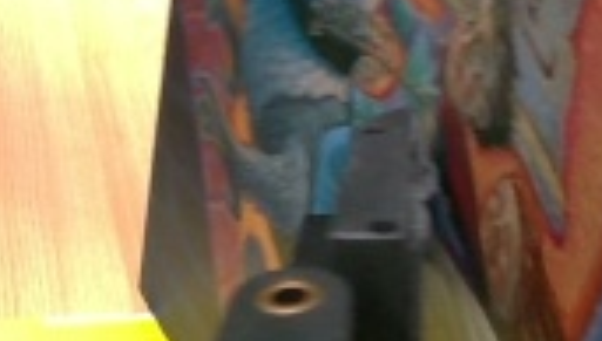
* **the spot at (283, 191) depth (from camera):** 14 centimeters
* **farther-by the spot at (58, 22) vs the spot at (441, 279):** 38 centimeters
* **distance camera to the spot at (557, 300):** 7 centimeters
